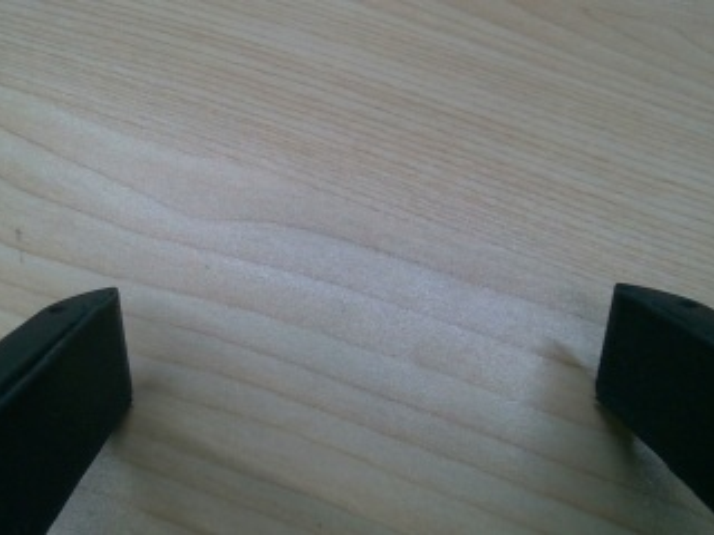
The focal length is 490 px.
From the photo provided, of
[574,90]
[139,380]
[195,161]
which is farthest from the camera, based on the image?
[574,90]

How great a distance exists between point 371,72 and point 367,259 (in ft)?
0.21

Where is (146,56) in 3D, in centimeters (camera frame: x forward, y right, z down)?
(15.4, -6.9, -6.9)

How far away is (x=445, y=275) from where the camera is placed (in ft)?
0.46

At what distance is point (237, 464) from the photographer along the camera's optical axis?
0.12 meters

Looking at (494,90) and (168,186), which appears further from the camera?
(494,90)

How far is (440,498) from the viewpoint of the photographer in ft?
0.40

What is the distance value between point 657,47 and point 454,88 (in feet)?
0.25

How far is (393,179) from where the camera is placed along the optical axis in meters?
0.15

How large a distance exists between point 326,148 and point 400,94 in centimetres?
3.2

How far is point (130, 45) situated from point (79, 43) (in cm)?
1.7

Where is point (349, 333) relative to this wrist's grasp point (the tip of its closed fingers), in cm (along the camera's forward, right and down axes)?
(1.9, -0.3, 1.1)

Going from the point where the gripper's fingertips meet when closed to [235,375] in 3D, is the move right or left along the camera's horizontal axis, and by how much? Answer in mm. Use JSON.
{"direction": "left", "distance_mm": 32}

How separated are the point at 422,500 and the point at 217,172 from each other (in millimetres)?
106

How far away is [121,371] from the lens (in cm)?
8.6

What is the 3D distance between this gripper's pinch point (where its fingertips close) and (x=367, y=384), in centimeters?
2.9

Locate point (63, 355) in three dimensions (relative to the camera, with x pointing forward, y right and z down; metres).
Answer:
(0.068, -0.043, 0.013)

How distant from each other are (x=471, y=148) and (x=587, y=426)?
0.09m

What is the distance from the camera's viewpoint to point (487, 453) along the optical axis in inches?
4.98

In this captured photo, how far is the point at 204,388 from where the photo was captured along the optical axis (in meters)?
0.12

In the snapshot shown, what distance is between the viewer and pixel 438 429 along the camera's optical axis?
127mm

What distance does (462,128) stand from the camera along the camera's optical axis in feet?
0.51

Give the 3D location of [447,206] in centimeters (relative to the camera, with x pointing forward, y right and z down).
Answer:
(14.7, 2.7, -1.8)

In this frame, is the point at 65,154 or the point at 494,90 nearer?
the point at 65,154

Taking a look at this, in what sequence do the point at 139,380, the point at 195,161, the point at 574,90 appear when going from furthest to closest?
the point at 574,90, the point at 195,161, the point at 139,380

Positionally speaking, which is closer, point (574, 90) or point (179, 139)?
point (179, 139)

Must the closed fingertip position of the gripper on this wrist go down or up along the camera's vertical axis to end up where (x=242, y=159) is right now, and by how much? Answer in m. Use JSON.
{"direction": "up", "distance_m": 0.039}
